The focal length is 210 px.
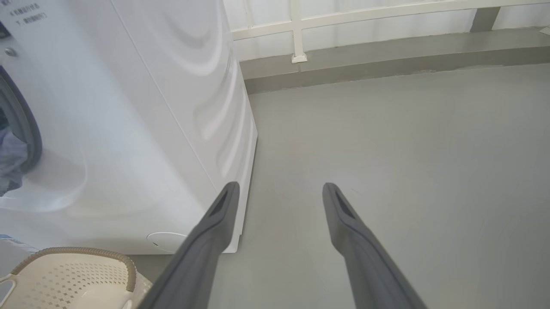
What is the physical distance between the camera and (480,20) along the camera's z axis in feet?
2.951

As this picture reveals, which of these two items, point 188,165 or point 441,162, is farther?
point 441,162

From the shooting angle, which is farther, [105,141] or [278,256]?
[278,256]

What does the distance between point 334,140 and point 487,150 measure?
40.3 centimetres

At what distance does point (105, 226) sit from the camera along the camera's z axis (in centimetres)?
38.7

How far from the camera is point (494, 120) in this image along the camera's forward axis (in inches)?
24.06

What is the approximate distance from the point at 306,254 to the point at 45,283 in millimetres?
565

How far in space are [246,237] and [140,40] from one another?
42.0 cm

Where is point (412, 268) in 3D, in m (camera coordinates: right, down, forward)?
(0.258, 0.178, 0.391)

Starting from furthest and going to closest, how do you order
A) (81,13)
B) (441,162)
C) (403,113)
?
(403,113)
(441,162)
(81,13)

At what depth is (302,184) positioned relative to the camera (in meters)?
0.585

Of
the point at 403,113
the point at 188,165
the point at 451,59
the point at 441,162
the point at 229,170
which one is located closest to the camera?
the point at 188,165

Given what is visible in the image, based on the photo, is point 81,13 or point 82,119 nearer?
point 81,13

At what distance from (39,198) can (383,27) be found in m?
1.306

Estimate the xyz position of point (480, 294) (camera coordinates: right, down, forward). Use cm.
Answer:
(34.3, 20.2, 33.6)

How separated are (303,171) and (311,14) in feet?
2.437

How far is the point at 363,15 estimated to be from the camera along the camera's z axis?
0.866 metres

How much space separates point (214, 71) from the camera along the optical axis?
406mm

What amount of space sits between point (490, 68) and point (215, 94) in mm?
1096

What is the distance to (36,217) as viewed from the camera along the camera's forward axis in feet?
1.233

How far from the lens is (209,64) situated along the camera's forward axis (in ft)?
1.257

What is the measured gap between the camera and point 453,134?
605mm

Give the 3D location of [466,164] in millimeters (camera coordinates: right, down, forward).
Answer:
(492, -24, 528)
